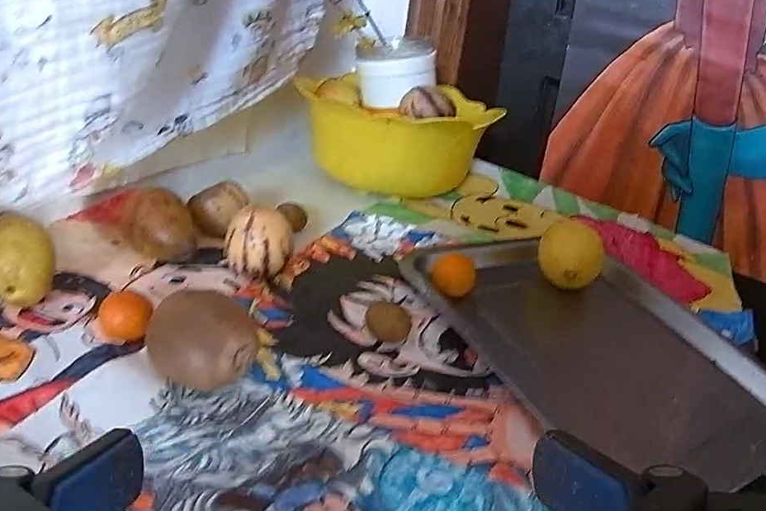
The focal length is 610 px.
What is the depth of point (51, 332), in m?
0.346
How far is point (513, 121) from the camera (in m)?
0.929
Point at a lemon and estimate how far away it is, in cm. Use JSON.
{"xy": [569, 248], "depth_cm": 45.7}
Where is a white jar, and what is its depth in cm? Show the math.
Position in the image: (390, 73)
Edge pixels: (358, 75), (435, 73)
Span in the image = √((435 - 358)² + (75 - 73)²) = 77 px
True span ≈ 7.7 cm
Distance = focal length × true span / span in the image = 610 × 7.7 / 77 = 61.0 cm
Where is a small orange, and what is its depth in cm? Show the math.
Position in the image: (124, 314)
Edge pixels: (125, 290), (125, 343)
Span in the image = 343 - 290 = 53 px
True span ≈ 3.1 cm
Distance = focal length × true span / span in the image = 610 × 3.1 / 53 = 35.7 cm
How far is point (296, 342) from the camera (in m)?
0.378
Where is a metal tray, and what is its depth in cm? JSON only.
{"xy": [610, 363], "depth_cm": 39.1}
